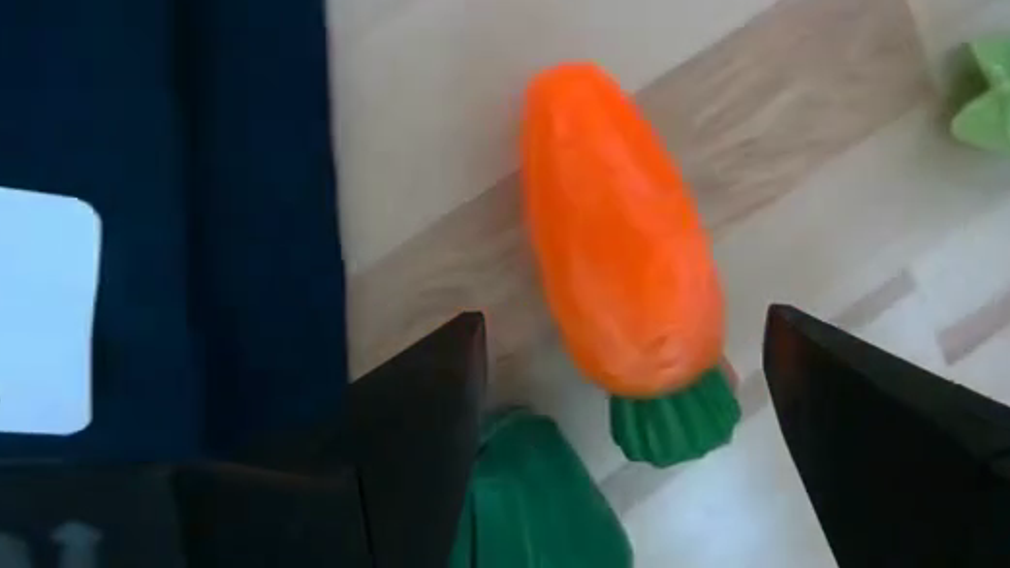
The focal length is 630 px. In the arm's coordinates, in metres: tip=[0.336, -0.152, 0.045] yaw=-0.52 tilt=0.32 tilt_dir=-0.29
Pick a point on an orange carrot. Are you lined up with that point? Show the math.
Orange carrot: pixel (621, 251)
Going straight down, the gripper lands at: (587, 299)
Offset right in the image ≈ 0.007 m
Offset up in the image ≈ 0.011 m
Image right, in the arm's axes = (cos(yaw), sin(yaw)) = (cos(-0.52), sin(-0.52)) = (0.868, -0.497)
Image up, in the arm's axes = (-sin(yaw), cos(yaw)) = (0.497, 0.868)
Move = offset right × image right + offset up × image up = 0.007 × (0.868, -0.497) + 0.011 × (0.497, 0.868) = (0.012, 0.006) m
New position = tip + move = (0.336, -0.152) + (0.012, 0.006) = (0.348, -0.146) m
Length of the move = √(0.012² + 0.006²) = 0.013 m
Lined up (within 0.02 m)? 0.013 < 0.02, so yes
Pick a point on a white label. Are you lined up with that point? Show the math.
White label: pixel (12, 309)
Going straight down, the gripper lands at: (587, 299)
Offset right in the image ≈ -0.107 m
Offset up in the image ≈ 0.001 m
Image right, in the arm's axes = (cos(yaw), sin(yaw)) = (cos(-0.52), sin(-0.52)) = (0.868, -0.497)
Image up, in the arm's axes = (-sin(yaw), cos(yaw)) = (0.497, 0.868)
Move = offset right × image right + offset up × image up = -0.107 × (0.868, -0.497) + 0.001 × (0.497, 0.868) = (-0.092, 0.054) m
New position = tip + move = (0.336, -0.152) + (-0.092, 0.054) = (0.244, -0.098) m
Length of the move = √((-0.092)² + 0.054²) = 0.107 m
Lined up (within 0.02 m)? 0.107 ≥ 0.02, so no
